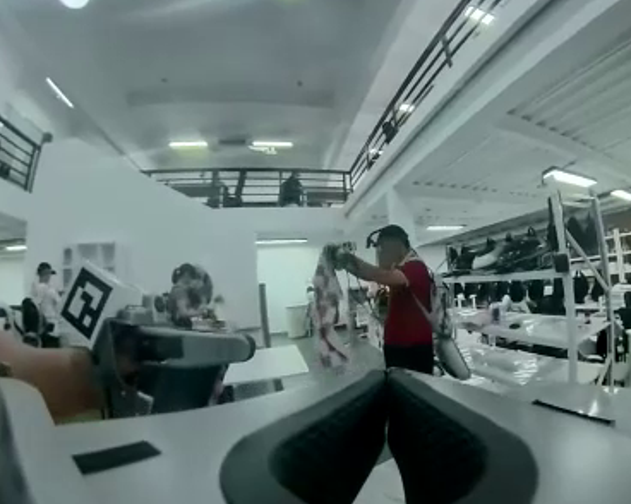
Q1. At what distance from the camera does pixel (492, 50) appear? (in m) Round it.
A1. 1.2m.

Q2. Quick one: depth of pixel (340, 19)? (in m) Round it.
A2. 3.4m.

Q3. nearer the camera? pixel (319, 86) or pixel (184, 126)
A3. Pixel (319, 86).

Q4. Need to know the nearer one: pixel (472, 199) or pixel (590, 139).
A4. Pixel (590, 139).

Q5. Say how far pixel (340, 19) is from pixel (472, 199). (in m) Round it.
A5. 3.8m.

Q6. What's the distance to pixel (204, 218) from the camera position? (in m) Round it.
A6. 3.8m.

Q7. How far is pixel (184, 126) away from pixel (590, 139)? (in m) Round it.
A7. 8.4m.

